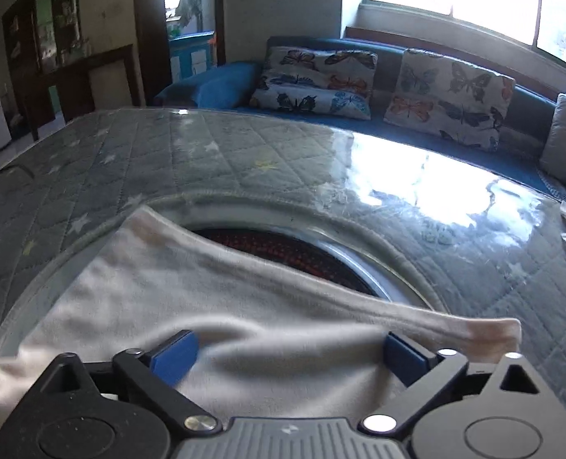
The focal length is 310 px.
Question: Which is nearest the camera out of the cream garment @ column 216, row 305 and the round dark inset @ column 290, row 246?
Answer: The cream garment

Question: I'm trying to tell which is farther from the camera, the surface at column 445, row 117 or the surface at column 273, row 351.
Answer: The surface at column 445, row 117

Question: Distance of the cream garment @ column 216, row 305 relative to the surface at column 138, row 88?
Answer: 272 centimetres

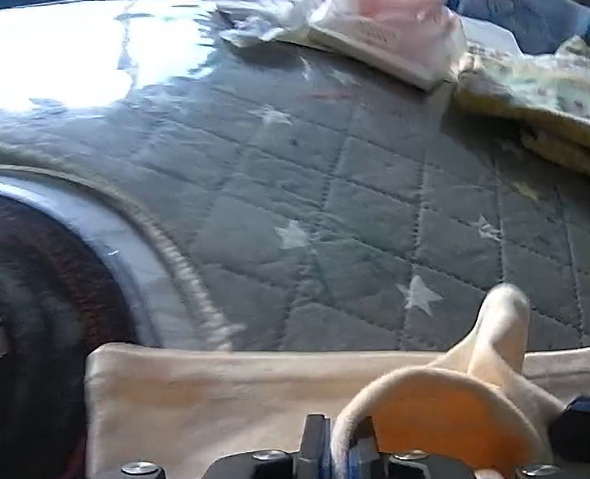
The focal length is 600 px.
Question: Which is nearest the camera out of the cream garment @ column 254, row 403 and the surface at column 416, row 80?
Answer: The cream garment @ column 254, row 403

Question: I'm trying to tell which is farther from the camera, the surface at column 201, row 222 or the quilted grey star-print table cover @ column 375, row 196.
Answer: The quilted grey star-print table cover @ column 375, row 196

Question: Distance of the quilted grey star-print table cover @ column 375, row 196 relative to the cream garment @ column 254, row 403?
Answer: 17 centimetres

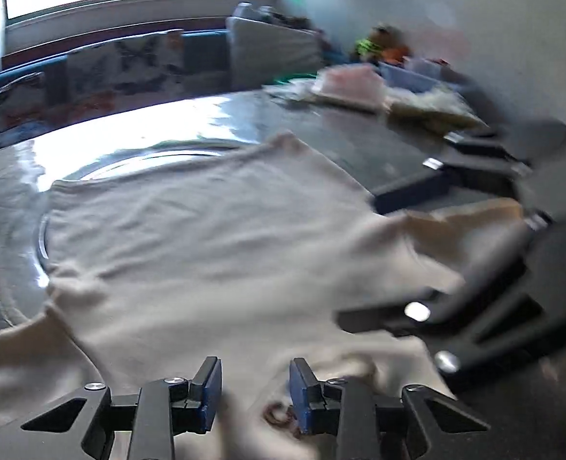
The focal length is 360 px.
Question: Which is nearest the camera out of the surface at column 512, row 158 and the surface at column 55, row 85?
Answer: The surface at column 512, row 158

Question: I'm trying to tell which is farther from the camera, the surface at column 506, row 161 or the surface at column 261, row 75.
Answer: The surface at column 261, row 75

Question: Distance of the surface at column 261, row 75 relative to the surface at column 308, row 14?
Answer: 93 centimetres

